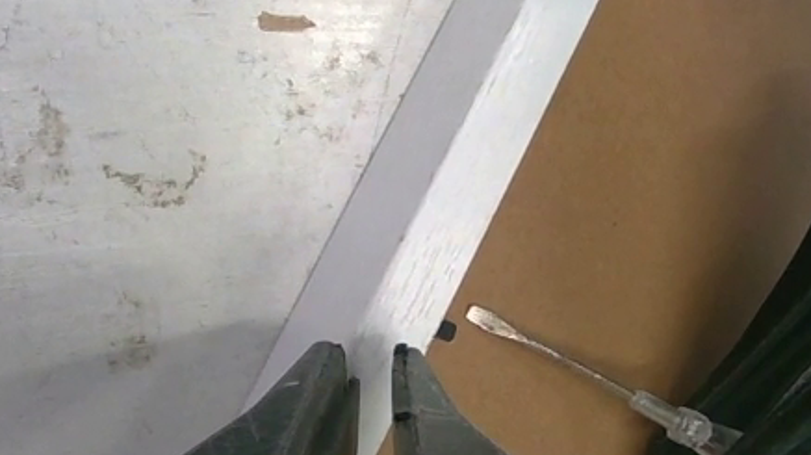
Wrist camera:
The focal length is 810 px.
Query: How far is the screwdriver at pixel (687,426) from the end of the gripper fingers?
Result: 4.1 in
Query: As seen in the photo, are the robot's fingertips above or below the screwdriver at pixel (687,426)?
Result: above
